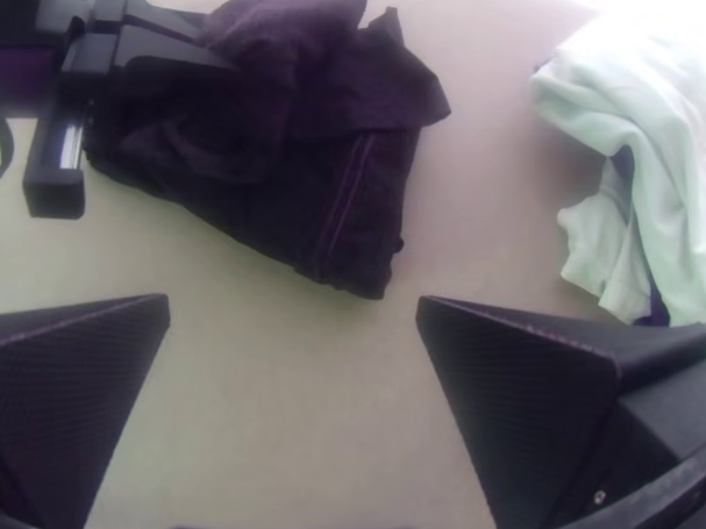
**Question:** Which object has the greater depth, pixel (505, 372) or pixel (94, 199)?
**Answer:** Pixel (94, 199), I'd say.

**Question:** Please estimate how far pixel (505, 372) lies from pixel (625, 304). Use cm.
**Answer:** Straight line: 24.5 cm.

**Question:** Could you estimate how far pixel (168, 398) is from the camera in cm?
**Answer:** About 29.8 cm.

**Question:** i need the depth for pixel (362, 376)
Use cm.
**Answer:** I'd say 29.1 cm.

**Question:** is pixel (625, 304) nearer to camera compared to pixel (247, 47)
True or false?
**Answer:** false

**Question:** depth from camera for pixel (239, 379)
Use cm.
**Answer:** It's 29.6 cm away.

